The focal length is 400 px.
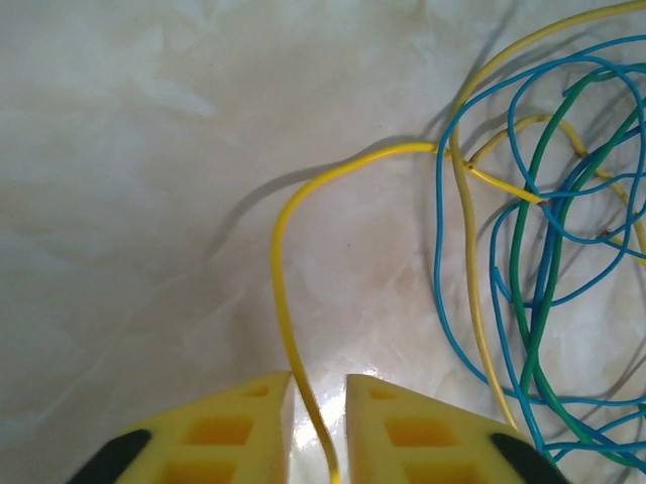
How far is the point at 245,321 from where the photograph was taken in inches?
4.30

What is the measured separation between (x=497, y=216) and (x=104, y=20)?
5.36 inches

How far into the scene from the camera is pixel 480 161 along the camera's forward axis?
5.65 inches

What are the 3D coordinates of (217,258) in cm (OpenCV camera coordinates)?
(-2.6, 0.4, 10.7)

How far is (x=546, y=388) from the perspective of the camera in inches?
5.75

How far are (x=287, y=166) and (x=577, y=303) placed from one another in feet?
0.442

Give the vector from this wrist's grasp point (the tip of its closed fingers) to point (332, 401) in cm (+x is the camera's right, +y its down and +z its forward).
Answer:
(0.4, 1.3, 2.5)

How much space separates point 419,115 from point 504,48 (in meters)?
0.050

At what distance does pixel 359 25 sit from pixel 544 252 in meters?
0.107

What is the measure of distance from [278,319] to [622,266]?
16.0cm

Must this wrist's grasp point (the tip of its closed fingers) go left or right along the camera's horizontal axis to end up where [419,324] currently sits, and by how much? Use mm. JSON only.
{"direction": "right", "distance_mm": 33}

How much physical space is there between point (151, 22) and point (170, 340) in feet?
0.269

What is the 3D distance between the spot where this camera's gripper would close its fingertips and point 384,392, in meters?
0.020

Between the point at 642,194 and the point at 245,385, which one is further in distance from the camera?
the point at 642,194

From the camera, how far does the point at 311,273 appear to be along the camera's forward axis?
0.117 meters

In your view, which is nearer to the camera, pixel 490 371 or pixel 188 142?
pixel 188 142

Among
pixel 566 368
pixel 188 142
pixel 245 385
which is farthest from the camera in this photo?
pixel 566 368

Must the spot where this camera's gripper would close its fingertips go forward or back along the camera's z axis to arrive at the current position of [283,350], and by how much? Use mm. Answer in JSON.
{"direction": "forward", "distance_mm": 20}

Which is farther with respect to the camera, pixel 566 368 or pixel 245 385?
pixel 566 368

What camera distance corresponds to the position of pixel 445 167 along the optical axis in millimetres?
137

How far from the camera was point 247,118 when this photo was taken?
110 mm

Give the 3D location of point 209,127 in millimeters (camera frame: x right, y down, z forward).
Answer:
(-29, -32, 106)

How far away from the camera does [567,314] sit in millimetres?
160

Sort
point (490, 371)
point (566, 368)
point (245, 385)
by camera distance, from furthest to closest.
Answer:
point (566, 368), point (490, 371), point (245, 385)

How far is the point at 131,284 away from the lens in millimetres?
98

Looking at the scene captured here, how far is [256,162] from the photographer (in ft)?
0.365

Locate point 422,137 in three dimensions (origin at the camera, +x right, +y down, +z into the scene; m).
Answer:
(0.036, -0.036, 0.133)
